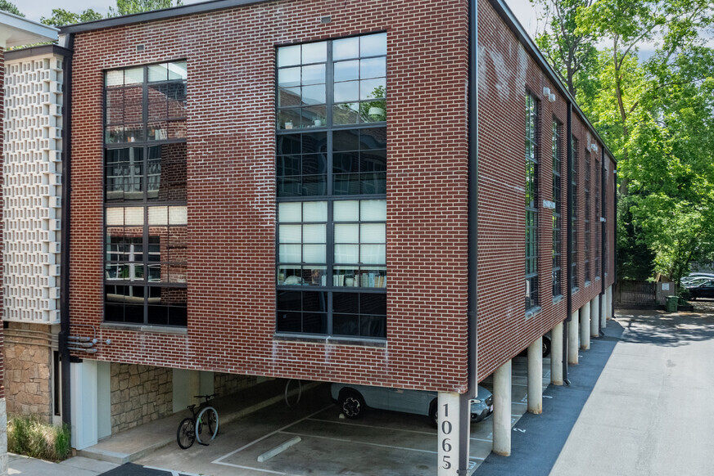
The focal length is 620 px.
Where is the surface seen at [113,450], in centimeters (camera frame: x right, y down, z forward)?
(-567, 494, 1419)

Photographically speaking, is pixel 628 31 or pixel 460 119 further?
pixel 628 31

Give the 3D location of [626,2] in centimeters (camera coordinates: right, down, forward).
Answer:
(1512, -1325, 3498)

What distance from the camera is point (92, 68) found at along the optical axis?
14.2m

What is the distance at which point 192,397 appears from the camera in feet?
58.8

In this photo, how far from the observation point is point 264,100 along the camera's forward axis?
12.4 metres

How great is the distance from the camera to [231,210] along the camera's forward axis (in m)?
12.7

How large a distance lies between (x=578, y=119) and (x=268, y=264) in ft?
54.7

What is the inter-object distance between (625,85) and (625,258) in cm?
1121

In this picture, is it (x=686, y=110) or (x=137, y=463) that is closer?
(x=137, y=463)

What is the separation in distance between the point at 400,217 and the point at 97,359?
26.3ft

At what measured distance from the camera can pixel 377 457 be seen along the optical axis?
14.3m

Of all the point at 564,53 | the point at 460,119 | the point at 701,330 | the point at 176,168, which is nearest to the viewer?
the point at 460,119

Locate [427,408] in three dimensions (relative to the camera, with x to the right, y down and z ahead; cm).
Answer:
(186, 455, 1644)

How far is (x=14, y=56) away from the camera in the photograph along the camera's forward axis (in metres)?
14.5

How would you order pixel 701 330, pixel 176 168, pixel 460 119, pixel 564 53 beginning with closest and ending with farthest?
1. pixel 460 119
2. pixel 176 168
3. pixel 701 330
4. pixel 564 53

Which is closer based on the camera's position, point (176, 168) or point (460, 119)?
point (460, 119)

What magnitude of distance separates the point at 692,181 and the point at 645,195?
3812 mm

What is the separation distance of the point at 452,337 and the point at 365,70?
5.29 m

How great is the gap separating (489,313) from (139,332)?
765 cm

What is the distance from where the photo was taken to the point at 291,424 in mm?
17030

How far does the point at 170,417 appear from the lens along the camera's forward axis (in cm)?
1702

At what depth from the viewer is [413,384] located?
11185mm
